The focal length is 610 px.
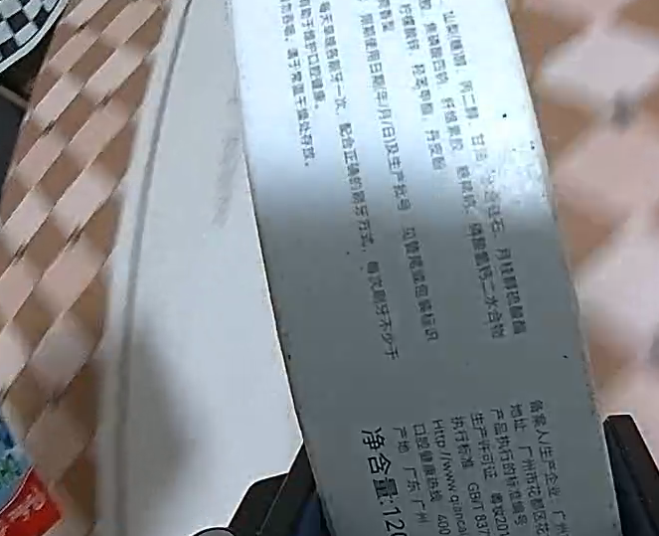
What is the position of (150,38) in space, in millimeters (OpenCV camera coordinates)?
(-170, -202, 512)

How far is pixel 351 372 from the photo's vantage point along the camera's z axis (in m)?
0.096

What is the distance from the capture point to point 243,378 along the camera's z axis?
1.103 feet

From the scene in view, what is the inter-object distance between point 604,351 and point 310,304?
203mm

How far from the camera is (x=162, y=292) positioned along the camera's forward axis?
38.7 centimetres

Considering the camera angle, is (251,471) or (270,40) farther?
(251,471)

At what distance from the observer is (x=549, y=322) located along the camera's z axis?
88 mm

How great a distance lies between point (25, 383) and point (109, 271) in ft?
0.371

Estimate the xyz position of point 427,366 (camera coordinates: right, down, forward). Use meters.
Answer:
(0.015, 0.015, 0.093)

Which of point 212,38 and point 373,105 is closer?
point 373,105

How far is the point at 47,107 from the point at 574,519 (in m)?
0.609

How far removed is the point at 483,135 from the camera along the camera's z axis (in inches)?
3.59

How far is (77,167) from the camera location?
0.487m

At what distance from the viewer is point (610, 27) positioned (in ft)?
1.009

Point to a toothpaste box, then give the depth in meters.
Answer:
(418,232), 0.093 meters

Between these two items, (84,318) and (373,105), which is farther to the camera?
(84,318)

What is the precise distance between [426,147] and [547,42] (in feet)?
0.913

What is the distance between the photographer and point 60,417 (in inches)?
15.44
